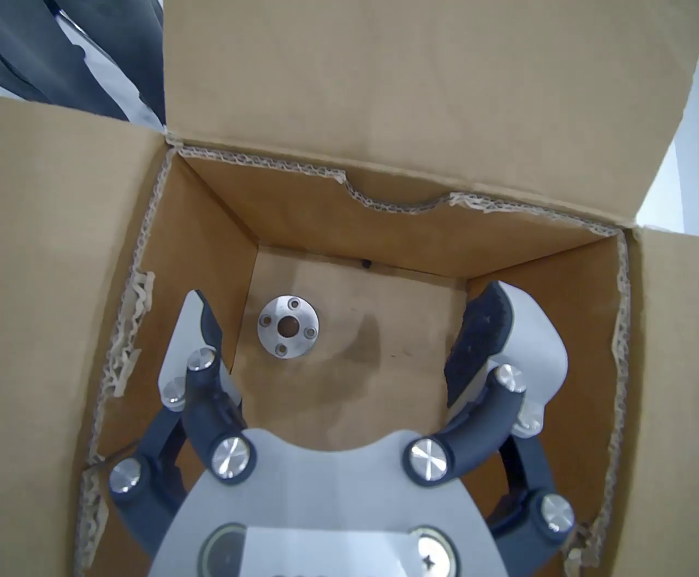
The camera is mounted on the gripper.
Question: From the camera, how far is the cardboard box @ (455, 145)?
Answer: 10.9 centimeters

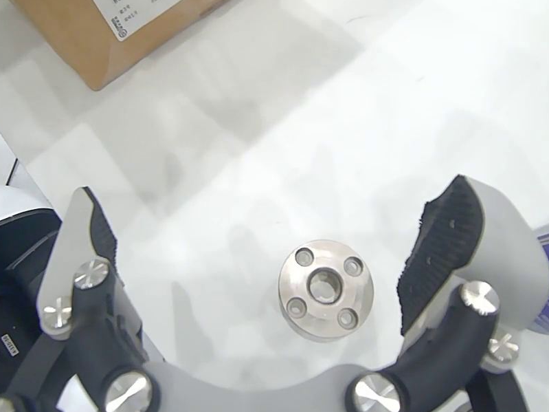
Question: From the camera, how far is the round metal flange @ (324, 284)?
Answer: 21.2 centimeters

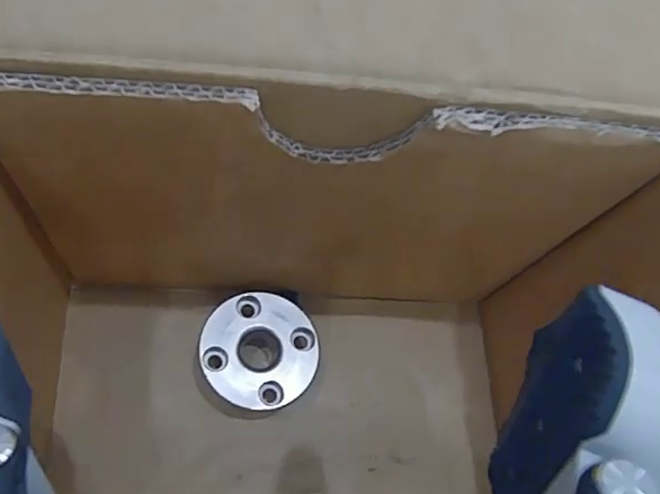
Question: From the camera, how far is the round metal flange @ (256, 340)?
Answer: 26.4 centimeters

